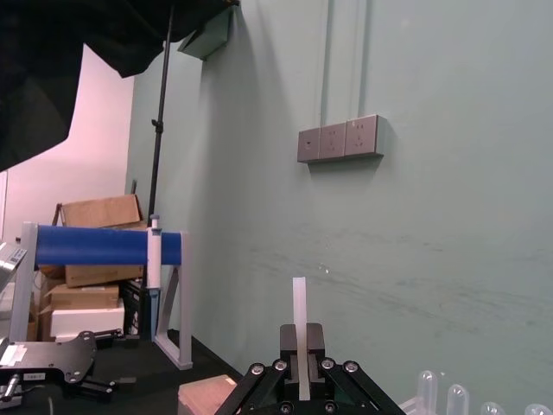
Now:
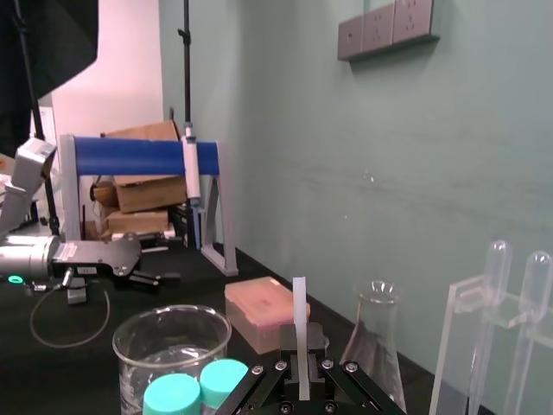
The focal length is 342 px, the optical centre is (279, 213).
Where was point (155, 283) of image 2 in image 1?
[109, 390]
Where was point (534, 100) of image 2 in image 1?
[459, 217]
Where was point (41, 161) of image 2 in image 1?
[11, 268]
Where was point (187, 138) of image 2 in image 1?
[153, 230]
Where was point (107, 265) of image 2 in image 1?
[58, 371]
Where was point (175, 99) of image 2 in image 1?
[140, 174]
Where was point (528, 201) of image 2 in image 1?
[461, 303]
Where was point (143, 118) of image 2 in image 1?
[104, 188]
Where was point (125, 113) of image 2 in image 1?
[85, 183]
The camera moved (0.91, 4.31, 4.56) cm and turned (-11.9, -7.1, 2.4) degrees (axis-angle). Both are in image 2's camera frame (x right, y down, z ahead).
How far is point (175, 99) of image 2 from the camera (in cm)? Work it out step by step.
Same point in image 1: (140, 174)
Lens distortion: small
Without the rotation = (140, 174) rotated by (11.9, 7.1, -2.4) degrees = (179, 108)
Disparity in y = 108 - 99 = 9 px, too small to triangulate
Estimated depth ≈ 229.6 cm
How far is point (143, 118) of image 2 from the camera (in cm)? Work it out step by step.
Same point in image 1: (104, 188)
Lens distortion: small
Without the rotation = (104, 188) rotated by (11.9, 7.1, -2.4) degrees = (147, 124)
Disparity in y = 124 - 118 = 6 px, too small to triangulate
Estimated depth ≈ 252.6 cm
